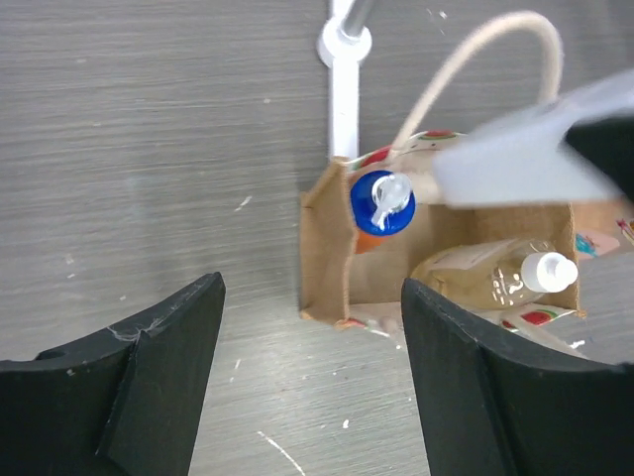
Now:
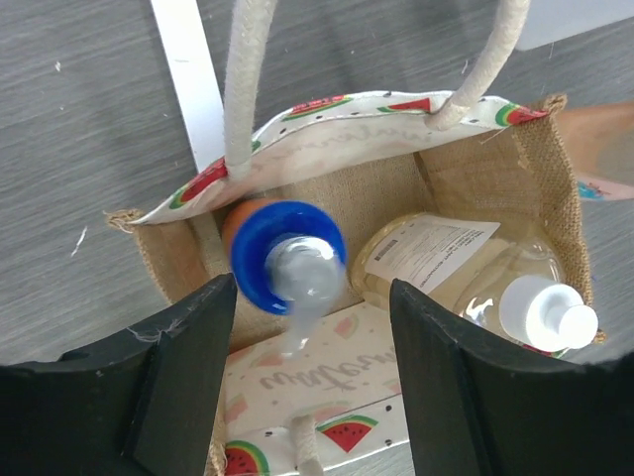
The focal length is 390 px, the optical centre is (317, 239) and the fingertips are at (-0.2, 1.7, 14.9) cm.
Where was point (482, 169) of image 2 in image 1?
[516, 214]
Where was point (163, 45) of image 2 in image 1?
[331, 103]
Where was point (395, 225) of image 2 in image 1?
[450, 249]
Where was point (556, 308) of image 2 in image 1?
[552, 263]
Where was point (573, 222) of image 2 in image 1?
[570, 237]
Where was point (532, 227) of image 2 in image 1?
[544, 238]
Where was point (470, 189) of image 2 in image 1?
[506, 229]
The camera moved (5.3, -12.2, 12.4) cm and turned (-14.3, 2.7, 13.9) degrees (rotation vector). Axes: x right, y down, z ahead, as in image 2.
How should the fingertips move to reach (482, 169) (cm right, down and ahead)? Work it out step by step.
In image 1: (516, 214)
Lens distortion: small
Without the rotation = (516, 214) rotated by (14.3, -2.7, -13.9) degrees = (481, 67)
Shift in y = 67 − 169 = -102 px
Pixels from centre = 67 − 239 = -172 px
Depth = (focal length × move down − pixels from centre × move ahead) / shift = (390 × (-12.2) − (-172) × 12.4) / (-102) = (-4758 − (-2132.8)) / (-102) = -2625.2 / (-102) = 25.7 cm
Right of the camera ≈ 11.1 cm
Down from the camera ≈ -4.7 cm
Offset = (right, down, depth) − fingertips = (11.1, -4.7, 25.7) − (-0.2, 1.7, 14.9) = (11.3, -6.4, 10.8) cm
Between the fingers? no
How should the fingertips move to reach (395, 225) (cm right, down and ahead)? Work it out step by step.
In image 1: (450, 249)
Lens distortion: small
Without the rotation = (450, 249) rotated by (14.3, -2.7, -13.9) degrees = (421, 121)
Shift in y = 121 − 225 = -104 px
Pixels from centre = 121 − 239 = -118 px
Depth = (focal length × move down − pixels from centre × move ahead) / shift = (390 × (-12.2) − (-118) × 12.4) / (-104) = (-4758 − (-1463.2)) / (-104) = -3294.8 / (-104) = 31.7 cm
Right of the camera = (x − centre x) × depth / focal length = (395 − 317) × 31.7 / 390 = 6.3 cm
Down from the camera = (y − centre y) × depth / focal length = (225 − 239) × 31.7 / 390 = -1.1 cm
Offset = (right, down, depth) − fingertips = (6.3, -1.1, 31.7) − (-0.2, 1.7, 14.9) = (6.5, -2.8, 16.8) cm
Between the fingers? no
